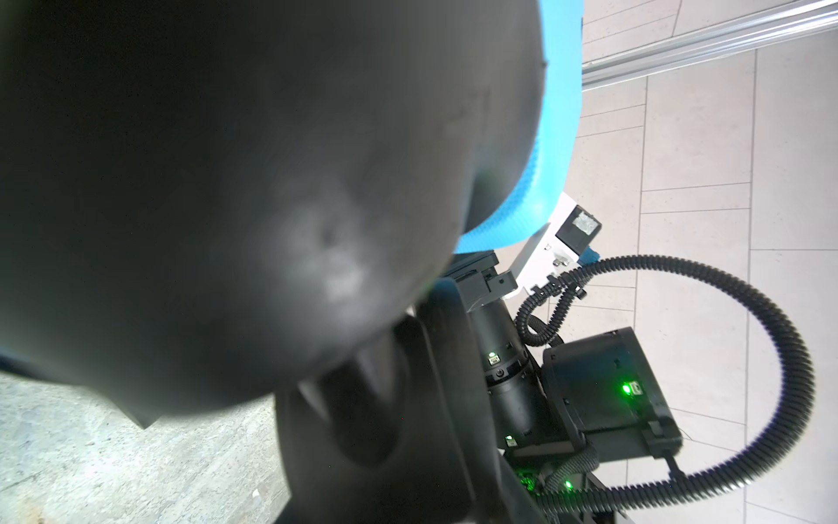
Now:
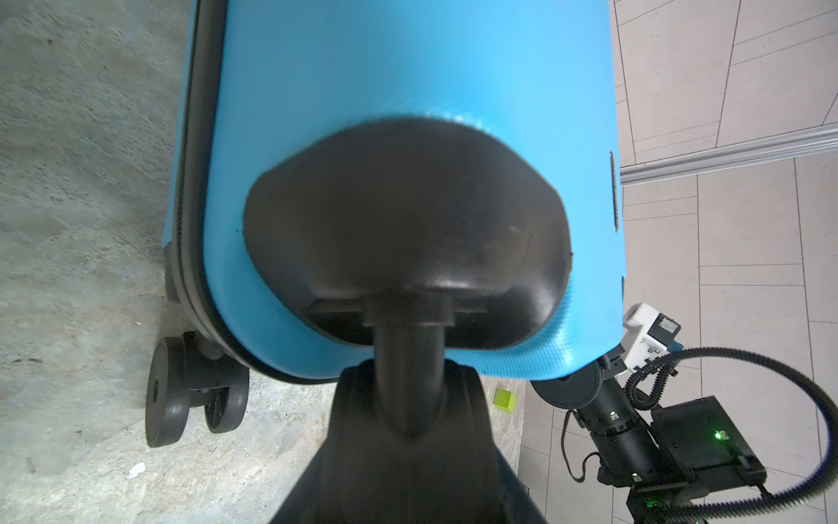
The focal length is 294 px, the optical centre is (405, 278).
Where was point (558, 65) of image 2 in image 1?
out of view
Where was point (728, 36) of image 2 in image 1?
out of view
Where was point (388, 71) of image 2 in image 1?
out of view
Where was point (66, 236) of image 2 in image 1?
out of view
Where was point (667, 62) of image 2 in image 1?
out of view
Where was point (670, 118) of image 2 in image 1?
out of view
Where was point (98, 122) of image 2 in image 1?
out of view
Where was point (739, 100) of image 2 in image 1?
out of view
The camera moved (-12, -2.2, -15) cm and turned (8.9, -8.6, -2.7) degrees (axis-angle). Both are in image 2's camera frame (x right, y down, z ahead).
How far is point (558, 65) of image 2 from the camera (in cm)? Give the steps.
Same point in image 1: out of view, so can't triangulate
Depth ≈ 8.2 cm
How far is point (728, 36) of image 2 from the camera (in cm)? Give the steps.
Same point in image 1: out of view, so can't triangulate
Depth ≈ 43.8 cm
